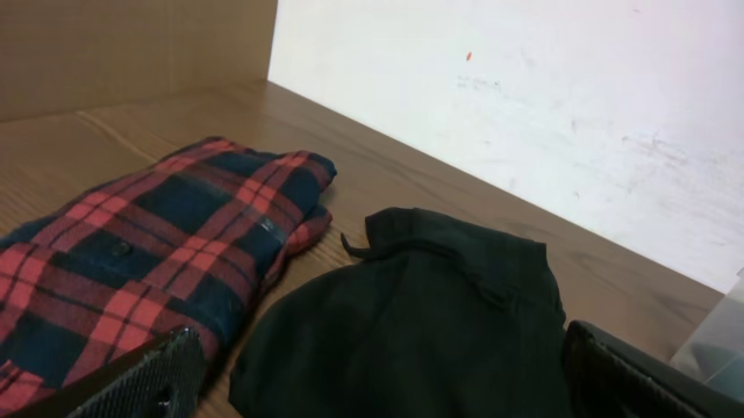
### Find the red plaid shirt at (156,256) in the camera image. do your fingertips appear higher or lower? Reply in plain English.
The fingertips are lower in the camera image.

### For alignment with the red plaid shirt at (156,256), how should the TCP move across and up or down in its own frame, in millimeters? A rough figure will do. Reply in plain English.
Aligning the claw with the red plaid shirt at (156,256) in the gripper's own frame takes 138 millimeters to the left and 59 millimeters down.

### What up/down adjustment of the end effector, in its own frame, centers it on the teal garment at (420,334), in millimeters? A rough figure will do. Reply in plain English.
For the arm to point straight at the teal garment at (420,334), its up/down shift in the gripper's frame is 113 millimeters down.

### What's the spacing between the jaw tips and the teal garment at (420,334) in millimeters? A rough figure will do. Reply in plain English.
The separation between the fingertips and the teal garment at (420,334) measures 166 millimeters.

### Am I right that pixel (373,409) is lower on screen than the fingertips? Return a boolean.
True.

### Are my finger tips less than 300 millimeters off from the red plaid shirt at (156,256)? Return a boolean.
true

